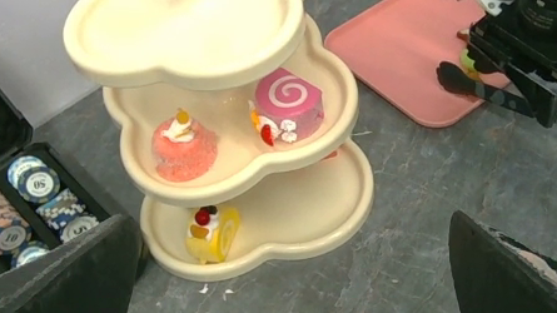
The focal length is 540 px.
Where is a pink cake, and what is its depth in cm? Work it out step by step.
Pixel: (287, 95)
Opposite edges: (256, 91), (319, 125)
Apparent span = √((319 - 256)² + (125 - 91)²) = 72 px
Real span ≈ 6.0 cm
Distance = focal length · real span / apparent span = 540 · 6.0 / 72 = 45.0 cm
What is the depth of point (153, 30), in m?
0.401
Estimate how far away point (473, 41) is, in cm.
50.8
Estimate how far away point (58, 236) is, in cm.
54.0
